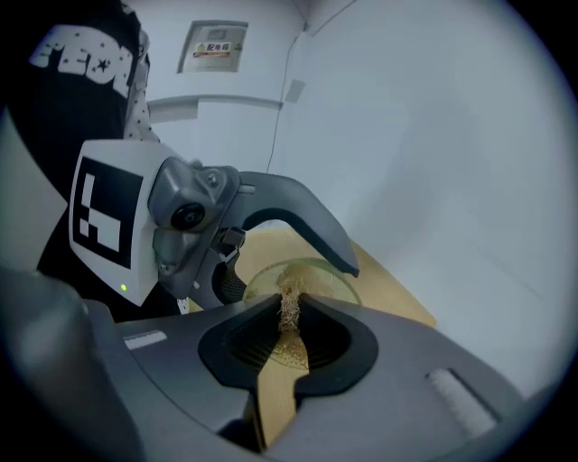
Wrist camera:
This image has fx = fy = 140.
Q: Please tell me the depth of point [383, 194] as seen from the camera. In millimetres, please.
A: 415
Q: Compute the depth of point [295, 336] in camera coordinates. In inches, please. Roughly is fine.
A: 4
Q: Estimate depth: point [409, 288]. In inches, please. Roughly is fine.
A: 13
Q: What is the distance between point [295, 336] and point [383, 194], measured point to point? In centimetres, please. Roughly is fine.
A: 50
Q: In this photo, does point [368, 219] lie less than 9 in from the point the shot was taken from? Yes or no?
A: no
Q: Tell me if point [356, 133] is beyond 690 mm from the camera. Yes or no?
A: no
